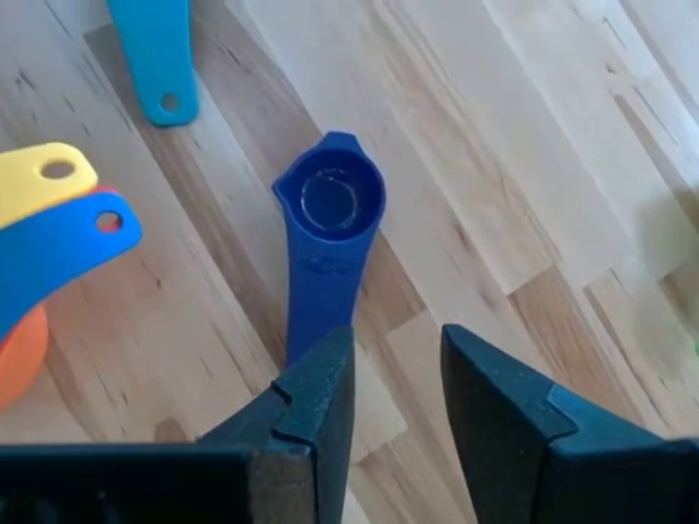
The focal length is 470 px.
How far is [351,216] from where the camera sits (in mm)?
261

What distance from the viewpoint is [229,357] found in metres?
0.252

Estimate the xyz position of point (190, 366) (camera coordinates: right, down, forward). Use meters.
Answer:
(-0.084, 0.055, 0.249)

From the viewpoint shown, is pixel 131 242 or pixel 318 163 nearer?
pixel 131 242

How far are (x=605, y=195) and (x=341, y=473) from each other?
0.277m

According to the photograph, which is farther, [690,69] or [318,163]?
[690,69]

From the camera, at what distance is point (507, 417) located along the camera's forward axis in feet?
0.227

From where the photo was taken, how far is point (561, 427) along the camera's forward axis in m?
0.061

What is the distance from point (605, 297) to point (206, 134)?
255mm

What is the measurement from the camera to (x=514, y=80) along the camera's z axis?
0.294 metres

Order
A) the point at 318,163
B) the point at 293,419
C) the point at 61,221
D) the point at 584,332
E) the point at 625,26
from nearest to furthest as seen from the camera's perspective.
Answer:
the point at 293,419
the point at 61,221
the point at 318,163
the point at 584,332
the point at 625,26

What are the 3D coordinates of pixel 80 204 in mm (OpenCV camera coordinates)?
(-116, -25, 204)

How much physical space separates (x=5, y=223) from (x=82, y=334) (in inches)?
3.81

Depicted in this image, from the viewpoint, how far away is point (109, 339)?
0.806 ft

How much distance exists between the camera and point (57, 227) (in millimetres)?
198

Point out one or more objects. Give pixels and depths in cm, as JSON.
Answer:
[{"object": "teal cup", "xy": [160, 51], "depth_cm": 25.0}, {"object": "small dark-blue cup", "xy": [328, 204], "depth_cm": 26.1}]

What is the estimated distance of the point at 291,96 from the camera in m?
0.275

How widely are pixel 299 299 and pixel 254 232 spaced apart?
0.048 m
